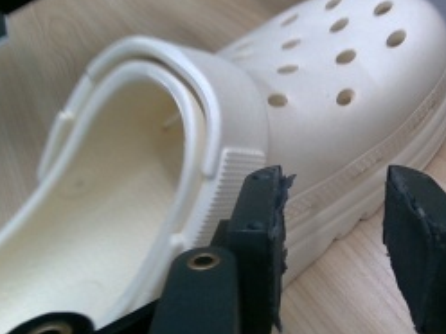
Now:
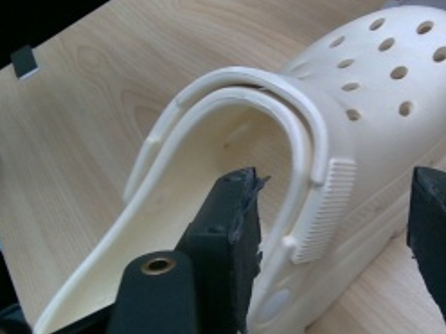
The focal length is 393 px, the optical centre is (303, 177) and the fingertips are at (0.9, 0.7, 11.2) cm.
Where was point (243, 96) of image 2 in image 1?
[146, 71]
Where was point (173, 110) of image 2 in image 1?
[86, 84]
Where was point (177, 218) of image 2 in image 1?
[104, 203]
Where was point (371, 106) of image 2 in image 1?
[304, 92]
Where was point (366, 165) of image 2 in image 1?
[289, 158]
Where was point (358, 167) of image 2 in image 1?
[269, 160]
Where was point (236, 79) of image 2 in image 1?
[141, 53]
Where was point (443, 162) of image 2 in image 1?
[397, 159]
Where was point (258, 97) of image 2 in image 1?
[159, 74]
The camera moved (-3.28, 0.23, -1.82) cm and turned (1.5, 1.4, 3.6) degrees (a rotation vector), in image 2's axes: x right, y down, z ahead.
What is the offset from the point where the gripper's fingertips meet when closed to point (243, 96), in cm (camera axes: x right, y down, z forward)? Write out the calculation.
Match in image 1: (146, 71)
Lens distortion: small
Corrected for the turn = (146, 71) rotated by (-1.5, -1.4, -3.6) degrees = (130, 91)
Disparity in x = 130 − 243 = -113 px
Pixels from centre = 130 − 303 = -173 px
Depth = (focal length × move right − pixels from centre × move ahead) / disparity = (393 × (-3.28) − (-173) × (-1.82)) / (-113) = (-1289.04 − 314.86) / (-113) = -1603.9 / (-113) = 14.2 cm
Right of the camera = (x − centre x) × depth / focal length = (243 − 303) × 14.2 / 393 = -2.2 cm
Down from the camera = (y − centre y) × depth / focal length = (96 − 177) × 14.2 / 393 = -2.9 cm
Offset = (right, down, depth) − fingertips = (-2.2, -2.9, 14.2) − (0.9, 0.7, 11.2) = (-3.1, -3.6, 3.0) cm
Is that point where the fingertips would close? no
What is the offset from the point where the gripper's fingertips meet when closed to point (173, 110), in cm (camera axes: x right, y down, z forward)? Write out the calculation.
Match in image 1: (86, 84)
Lens distortion: small
Corrected for the turn = (86, 84) rotated by (-1.5, -1.4, -3.6) degrees = (69, 108)
Disparity in x = 69 − 173 = -104 px
Pixels from centre = 69 − 303 = -234 px
Depth = (focal length × move right − pixels from centre × move ahead) / disparity = (393 × (-3.28) − (-234) × (-1.82)) / (-104) = (-1289.04 − 425.88) / (-104) = -1714.92 / (-104) = 16.5 cm
Right of the camera = (x − centre x) × depth / focal length = (173 − 303) × 16.5 / 393 = -5.5 cm
Down from the camera = (y − centre y) × depth / focal length = (110 − 177) × 16.5 / 393 = -2.8 cm
Offset = (right, down, depth) − fingertips = (-5.5, -2.8, 16.5) − (0.9, 0.7, 11.2) = (-6.4, -3.5, 5.3) cm
Is that point where the fingertips would close? no
